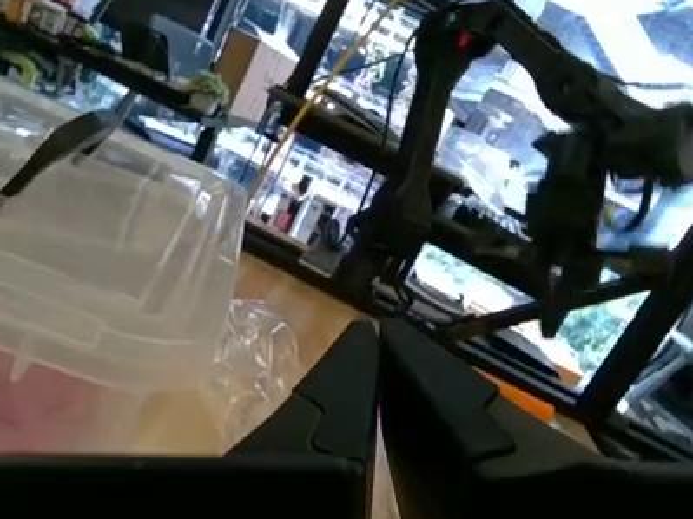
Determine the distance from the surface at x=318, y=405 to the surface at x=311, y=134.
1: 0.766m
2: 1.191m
2

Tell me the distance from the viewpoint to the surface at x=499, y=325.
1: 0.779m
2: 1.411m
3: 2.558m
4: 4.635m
1

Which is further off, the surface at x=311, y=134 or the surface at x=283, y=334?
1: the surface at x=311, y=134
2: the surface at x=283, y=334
1

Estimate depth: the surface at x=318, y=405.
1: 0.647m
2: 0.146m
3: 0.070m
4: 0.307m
3

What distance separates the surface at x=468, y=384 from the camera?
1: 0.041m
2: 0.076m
2

